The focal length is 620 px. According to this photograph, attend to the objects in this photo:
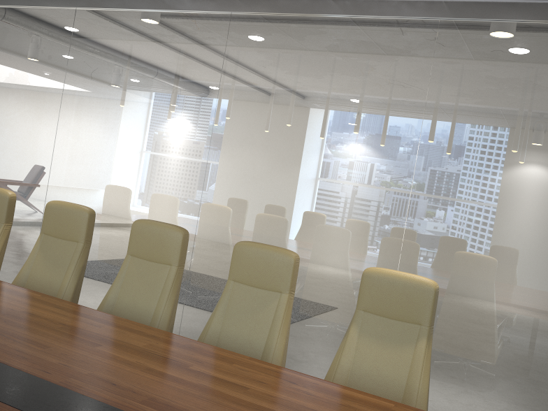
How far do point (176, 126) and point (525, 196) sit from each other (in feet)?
10.8

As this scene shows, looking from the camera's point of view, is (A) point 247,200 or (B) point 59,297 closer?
(B) point 59,297

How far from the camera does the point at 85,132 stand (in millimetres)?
6662

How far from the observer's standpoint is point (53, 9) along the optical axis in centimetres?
694

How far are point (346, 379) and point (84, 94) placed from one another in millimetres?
4610

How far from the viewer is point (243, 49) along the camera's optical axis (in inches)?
231

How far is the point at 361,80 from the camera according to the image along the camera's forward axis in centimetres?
537

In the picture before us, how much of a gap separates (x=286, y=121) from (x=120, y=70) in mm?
2038

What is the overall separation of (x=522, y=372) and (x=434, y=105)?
7.18 feet

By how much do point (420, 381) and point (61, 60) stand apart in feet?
17.7

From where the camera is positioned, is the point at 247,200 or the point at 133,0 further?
the point at 133,0

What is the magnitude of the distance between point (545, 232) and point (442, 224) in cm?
76

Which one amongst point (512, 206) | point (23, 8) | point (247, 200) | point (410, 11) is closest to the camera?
point (512, 206)

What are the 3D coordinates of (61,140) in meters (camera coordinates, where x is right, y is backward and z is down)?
(-2.35, -6.81, -0.72)

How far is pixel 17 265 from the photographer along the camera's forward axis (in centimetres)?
701

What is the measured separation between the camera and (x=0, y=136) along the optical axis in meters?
7.21

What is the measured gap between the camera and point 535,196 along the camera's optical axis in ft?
15.6

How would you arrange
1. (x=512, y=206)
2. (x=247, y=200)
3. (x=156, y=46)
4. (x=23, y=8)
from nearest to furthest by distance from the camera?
(x=512, y=206), (x=247, y=200), (x=156, y=46), (x=23, y=8)

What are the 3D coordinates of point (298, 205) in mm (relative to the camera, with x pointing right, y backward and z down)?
(216, -5578, 2)

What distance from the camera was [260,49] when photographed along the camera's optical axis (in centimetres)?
580

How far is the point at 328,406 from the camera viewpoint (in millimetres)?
2614

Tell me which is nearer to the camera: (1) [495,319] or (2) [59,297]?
(2) [59,297]

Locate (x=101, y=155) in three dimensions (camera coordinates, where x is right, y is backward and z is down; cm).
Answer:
(-183, -656, -53)
